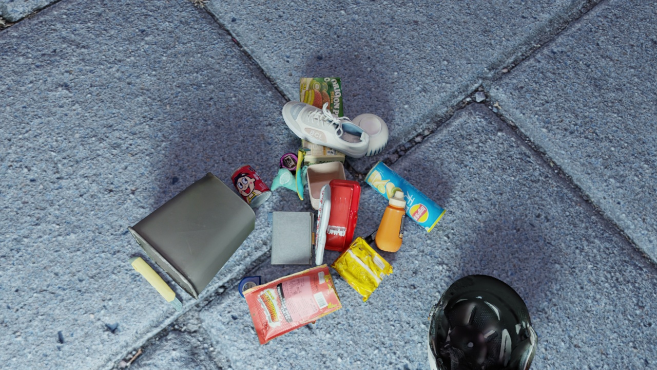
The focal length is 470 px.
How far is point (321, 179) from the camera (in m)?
1.13
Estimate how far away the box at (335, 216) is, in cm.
108.9
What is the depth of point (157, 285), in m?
1.10
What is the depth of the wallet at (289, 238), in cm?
115.9
